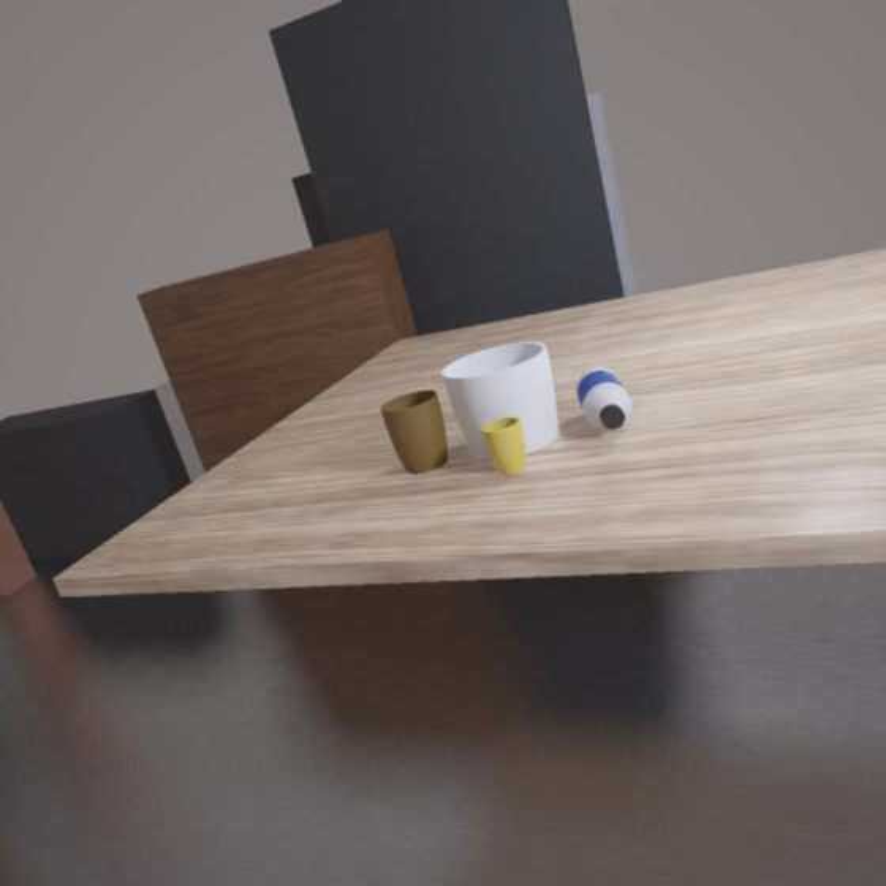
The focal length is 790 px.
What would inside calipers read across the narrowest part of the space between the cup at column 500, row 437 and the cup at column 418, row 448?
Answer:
8cm
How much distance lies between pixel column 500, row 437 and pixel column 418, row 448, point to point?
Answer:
14cm
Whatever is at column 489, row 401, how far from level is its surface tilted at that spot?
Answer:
87°
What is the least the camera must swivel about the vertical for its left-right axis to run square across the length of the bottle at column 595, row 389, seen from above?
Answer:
8°
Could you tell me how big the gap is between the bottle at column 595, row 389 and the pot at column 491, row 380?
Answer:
3cm
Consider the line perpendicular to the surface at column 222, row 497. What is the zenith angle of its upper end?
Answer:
0°
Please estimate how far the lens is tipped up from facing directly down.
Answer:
72°
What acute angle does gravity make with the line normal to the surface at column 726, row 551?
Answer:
89°
